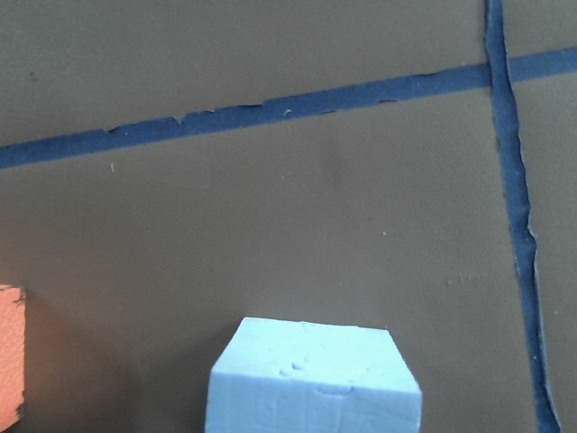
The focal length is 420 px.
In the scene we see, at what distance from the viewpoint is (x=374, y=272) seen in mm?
175

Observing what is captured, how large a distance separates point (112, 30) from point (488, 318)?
0.656ft

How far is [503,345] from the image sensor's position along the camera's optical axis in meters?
0.173

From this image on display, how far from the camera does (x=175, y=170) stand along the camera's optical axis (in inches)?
7.06

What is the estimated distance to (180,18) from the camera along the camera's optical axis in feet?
0.578

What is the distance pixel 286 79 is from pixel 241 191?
50mm

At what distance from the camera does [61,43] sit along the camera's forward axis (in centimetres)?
18.1

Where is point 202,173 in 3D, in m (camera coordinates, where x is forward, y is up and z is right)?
(0.178, 0.019, -0.037)

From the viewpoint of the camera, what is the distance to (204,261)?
180mm

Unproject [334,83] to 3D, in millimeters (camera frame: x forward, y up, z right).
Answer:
(173, 56, 19)

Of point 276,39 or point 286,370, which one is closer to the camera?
point 286,370

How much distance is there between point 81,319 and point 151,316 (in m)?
0.030

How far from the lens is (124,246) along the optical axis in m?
0.182

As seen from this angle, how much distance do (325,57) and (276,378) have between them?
126mm

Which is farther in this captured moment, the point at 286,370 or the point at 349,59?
the point at 349,59

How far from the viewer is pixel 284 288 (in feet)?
0.582

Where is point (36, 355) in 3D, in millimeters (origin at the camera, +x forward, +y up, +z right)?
(183, -60, -110)

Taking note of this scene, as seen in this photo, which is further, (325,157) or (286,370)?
(325,157)

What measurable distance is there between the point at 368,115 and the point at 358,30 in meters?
0.035

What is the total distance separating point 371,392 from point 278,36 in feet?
0.457

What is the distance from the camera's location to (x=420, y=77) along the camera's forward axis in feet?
0.560
